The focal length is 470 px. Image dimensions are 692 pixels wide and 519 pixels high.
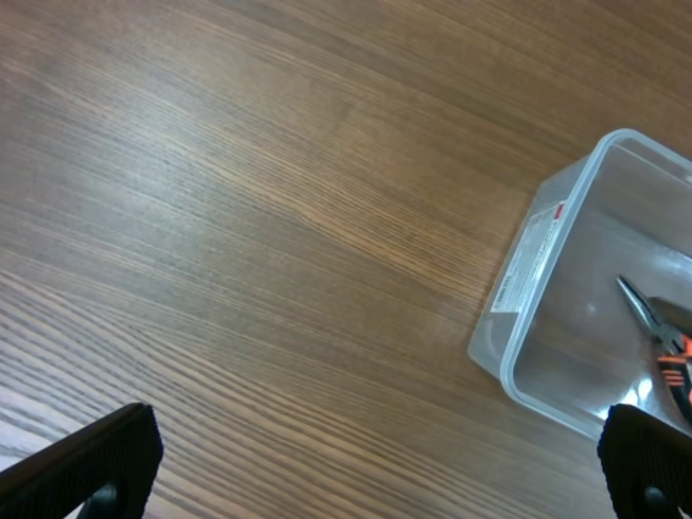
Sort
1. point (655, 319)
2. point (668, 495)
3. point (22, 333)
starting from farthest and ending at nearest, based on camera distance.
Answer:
point (655, 319)
point (22, 333)
point (668, 495)

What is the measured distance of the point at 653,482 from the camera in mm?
74

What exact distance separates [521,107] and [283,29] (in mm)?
200

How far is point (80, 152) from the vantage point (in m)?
0.349

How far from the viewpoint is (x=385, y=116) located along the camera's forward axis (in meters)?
0.368

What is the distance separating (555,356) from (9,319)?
404 mm

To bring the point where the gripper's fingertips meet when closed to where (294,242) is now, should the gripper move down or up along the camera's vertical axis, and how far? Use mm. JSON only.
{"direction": "up", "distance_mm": 46}

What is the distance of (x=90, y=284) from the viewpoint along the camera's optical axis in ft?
1.129

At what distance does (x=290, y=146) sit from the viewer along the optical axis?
1.184 feet

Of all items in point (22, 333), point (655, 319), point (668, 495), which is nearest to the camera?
point (668, 495)

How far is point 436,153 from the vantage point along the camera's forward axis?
0.369 m

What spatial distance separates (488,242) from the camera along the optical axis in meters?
0.368

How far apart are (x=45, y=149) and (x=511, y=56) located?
36.3 cm

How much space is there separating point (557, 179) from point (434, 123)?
10.5 cm

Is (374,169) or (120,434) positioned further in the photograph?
(374,169)

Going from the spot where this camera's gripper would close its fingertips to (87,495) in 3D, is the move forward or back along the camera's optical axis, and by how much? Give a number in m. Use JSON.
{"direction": "back", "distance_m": 0.018}

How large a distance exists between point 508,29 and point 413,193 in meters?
0.164

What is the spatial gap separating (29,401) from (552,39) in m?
0.487

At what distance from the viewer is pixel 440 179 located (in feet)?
1.207

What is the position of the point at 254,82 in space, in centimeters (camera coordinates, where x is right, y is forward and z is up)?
(-6.9, 36.2, 13.4)

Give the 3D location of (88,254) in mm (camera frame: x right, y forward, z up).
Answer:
(-181, 345, 4)

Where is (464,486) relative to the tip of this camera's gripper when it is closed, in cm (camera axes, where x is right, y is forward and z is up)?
(8.6, 26.1, -14.3)

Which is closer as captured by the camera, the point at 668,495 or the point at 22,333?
the point at 668,495

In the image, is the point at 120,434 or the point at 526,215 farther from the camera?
the point at 526,215

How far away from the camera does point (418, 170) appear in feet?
1.204

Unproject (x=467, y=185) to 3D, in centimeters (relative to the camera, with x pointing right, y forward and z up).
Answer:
(9.8, 36.9, 6.0)

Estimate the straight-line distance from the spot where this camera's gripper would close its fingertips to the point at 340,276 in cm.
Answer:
26.4
